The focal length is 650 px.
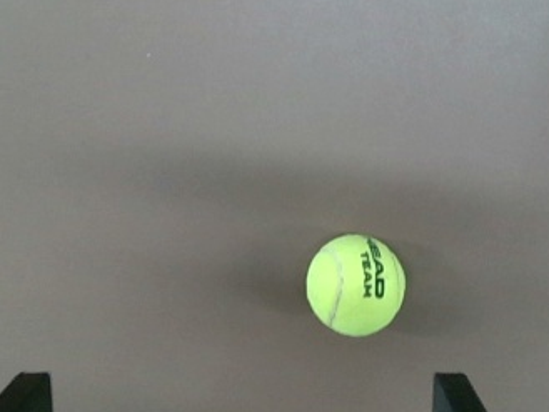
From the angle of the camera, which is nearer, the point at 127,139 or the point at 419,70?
the point at 419,70

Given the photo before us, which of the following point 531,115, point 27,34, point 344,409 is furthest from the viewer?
point 344,409

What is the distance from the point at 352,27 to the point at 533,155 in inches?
5.96

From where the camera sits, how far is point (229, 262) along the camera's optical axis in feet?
1.58

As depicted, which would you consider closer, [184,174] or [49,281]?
[184,174]

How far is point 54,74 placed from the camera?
18.44 inches

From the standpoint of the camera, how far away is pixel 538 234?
449 mm

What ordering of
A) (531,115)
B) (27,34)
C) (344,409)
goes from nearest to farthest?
(531,115), (27,34), (344,409)

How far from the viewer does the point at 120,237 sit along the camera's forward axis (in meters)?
0.49

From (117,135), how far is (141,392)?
199mm

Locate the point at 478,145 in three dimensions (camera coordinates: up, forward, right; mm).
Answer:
(42, 441, 140)

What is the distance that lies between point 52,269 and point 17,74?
15.0 centimetres

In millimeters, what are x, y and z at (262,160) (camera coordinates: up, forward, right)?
(33, 463, -8)

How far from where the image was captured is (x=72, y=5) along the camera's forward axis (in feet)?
1.49

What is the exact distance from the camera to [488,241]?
455mm

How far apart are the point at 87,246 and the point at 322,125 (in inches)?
7.85

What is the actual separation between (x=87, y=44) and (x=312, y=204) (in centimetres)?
20.0

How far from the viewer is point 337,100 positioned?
17.58 inches

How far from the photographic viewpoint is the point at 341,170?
18.01 inches

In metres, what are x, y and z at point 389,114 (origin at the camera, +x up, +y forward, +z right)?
(0.064, 0.444, 0.080)

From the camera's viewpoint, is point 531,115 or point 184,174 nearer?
point 531,115

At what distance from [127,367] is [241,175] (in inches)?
6.91

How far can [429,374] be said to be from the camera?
482 mm
